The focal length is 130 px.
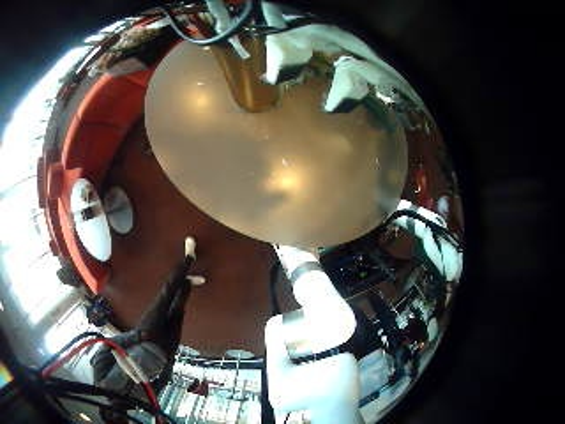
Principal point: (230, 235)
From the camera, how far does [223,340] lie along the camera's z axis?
2112 millimetres

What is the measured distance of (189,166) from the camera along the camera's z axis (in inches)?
11.95

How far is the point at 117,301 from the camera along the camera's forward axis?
2370 mm

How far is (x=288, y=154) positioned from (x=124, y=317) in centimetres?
469.7

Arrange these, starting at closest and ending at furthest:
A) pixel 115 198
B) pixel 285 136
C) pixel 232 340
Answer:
pixel 285 136 < pixel 115 198 < pixel 232 340

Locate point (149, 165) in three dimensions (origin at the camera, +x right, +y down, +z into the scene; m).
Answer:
(-0.794, -0.695, 1.086)

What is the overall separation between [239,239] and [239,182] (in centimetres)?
96.8

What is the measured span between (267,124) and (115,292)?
361.1 cm

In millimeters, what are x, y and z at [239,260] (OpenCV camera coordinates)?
(101, 263, 1343)

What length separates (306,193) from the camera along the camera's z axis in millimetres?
283

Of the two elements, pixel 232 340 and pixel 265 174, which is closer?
pixel 265 174

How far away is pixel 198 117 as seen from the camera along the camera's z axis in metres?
0.249

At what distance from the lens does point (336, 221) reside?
29.2 cm

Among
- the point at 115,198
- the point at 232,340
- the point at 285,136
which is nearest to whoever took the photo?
the point at 285,136

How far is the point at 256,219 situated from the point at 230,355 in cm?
341.2

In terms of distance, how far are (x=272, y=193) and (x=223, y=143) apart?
0.166 meters

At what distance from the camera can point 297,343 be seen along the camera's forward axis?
0.160m

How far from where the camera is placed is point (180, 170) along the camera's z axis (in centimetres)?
31.0

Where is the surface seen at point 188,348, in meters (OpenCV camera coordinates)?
(-0.958, 2.641, 2.367)

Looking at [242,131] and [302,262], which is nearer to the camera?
[242,131]

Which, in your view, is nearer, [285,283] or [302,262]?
[302,262]

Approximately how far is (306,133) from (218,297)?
1768 mm

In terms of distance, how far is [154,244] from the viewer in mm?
1436
